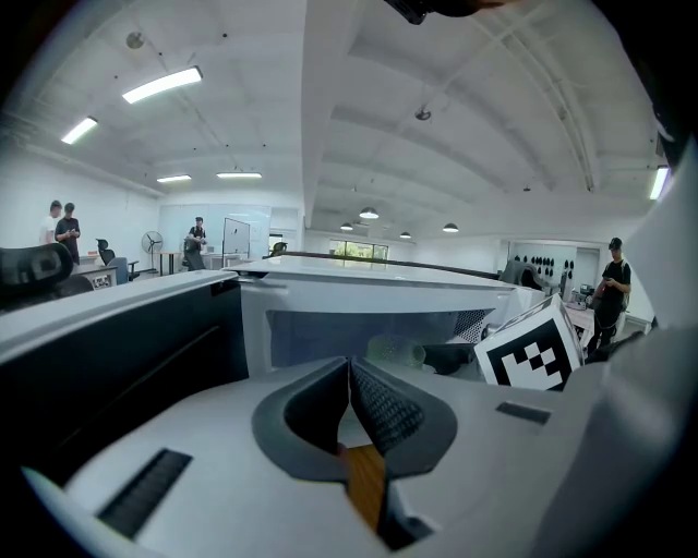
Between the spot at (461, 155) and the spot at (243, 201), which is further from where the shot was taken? spot at (243, 201)
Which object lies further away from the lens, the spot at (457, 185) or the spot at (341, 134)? spot at (457, 185)
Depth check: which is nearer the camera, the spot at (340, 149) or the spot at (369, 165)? spot at (340, 149)
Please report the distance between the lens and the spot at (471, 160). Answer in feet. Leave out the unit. 10.9
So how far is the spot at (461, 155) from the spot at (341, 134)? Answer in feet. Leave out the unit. 10.4
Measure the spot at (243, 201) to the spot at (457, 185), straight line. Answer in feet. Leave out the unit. 24.8
